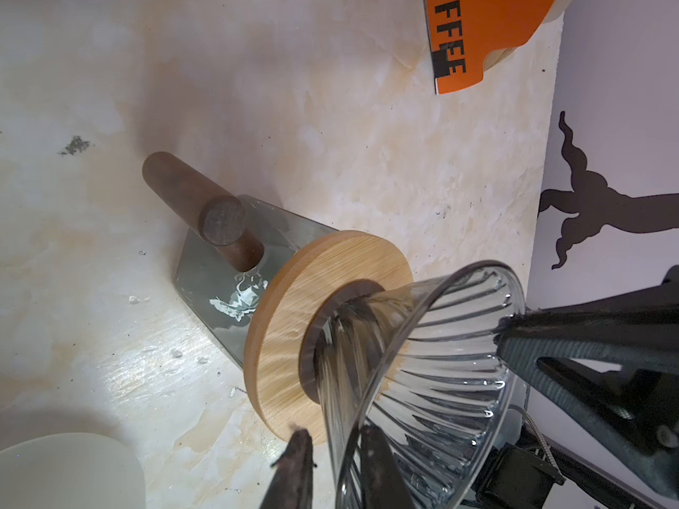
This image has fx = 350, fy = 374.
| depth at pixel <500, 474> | 45 cm |
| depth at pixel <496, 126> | 42 cm |
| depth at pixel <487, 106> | 39 cm |
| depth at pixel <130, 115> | 18 cm |
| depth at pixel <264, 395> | 14 cm |
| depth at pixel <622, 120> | 51 cm |
